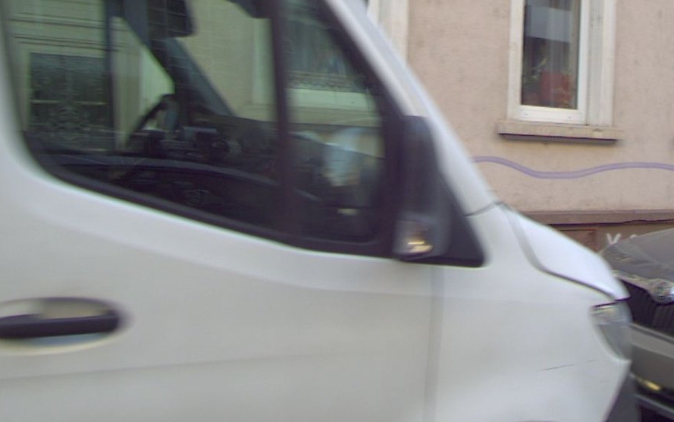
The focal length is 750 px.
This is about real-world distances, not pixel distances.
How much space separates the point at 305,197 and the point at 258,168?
6.0 inches

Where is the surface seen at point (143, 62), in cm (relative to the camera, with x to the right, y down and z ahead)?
(-38, -28, 149)

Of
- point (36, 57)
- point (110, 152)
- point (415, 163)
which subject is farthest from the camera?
point (415, 163)

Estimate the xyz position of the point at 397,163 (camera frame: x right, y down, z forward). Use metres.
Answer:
(0.13, -0.09, 1.51)

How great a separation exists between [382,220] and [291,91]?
0.35 meters

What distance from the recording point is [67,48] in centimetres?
149

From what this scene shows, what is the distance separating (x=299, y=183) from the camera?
5.42ft

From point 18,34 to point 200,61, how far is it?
330mm

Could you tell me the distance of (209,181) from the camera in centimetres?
157

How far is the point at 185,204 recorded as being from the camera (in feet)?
5.21

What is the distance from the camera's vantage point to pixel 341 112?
1.77 meters

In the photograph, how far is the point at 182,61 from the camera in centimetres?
152

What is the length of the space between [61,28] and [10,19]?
9 cm

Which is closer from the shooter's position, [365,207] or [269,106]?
[269,106]

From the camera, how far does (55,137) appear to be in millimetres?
1458

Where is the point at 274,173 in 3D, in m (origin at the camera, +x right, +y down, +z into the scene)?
(-0.13, -0.08, 1.64)

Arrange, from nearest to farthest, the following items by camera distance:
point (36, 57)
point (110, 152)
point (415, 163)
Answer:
1. point (36, 57)
2. point (110, 152)
3. point (415, 163)

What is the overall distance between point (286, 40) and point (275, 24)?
0.17 meters

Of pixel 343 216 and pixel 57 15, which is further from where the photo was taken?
pixel 343 216

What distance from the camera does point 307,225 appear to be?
6.02 feet

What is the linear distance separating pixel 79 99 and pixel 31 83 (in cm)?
8

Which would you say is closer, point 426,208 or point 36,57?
point 36,57

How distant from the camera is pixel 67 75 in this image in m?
1.47
